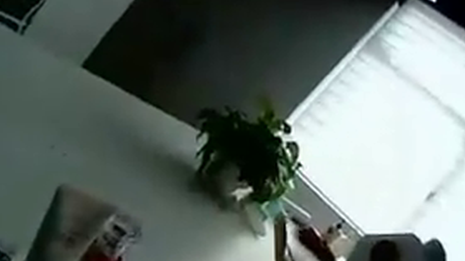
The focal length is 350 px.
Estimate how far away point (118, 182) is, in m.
0.71
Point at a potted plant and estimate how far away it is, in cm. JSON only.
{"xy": [248, 155], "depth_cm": 111.7}
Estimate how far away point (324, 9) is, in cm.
289.5
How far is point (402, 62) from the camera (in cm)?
264.4
